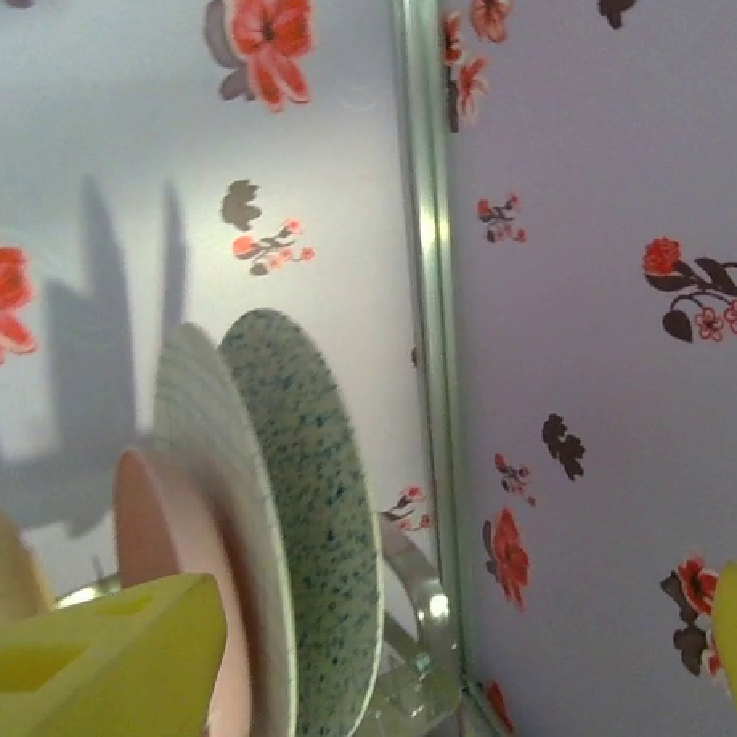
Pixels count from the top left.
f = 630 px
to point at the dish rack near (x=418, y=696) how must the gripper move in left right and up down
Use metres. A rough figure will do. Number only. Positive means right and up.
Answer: -0.02, -0.25
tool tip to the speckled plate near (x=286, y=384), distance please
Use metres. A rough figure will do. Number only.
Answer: 0.27
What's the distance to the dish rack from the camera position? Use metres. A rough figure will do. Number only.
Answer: 0.35
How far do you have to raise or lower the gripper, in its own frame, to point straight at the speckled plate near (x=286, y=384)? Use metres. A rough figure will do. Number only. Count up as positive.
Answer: -0.09
